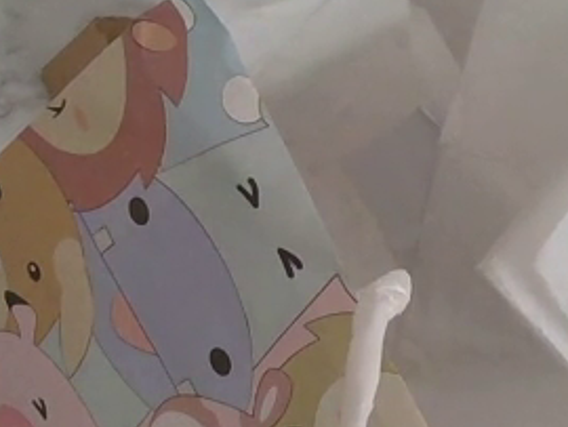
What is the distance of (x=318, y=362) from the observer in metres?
0.160

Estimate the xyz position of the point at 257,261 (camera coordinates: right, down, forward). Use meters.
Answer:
(-0.005, 0.010, 0.164)

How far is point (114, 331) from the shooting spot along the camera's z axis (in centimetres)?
18.8

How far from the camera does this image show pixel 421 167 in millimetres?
260

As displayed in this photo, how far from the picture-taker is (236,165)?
16.3cm

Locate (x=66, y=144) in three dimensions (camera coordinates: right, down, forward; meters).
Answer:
(-0.047, -0.015, 0.187)

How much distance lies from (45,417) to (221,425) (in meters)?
0.056

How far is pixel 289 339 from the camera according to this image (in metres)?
0.163

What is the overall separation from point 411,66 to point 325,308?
12.0 cm

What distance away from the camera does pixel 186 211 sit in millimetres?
172

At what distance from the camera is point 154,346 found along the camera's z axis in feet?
0.598

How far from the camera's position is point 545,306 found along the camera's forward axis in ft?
0.558

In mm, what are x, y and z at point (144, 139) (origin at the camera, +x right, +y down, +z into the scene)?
(-28, -15, 175)

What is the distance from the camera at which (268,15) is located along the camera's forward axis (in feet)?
0.657
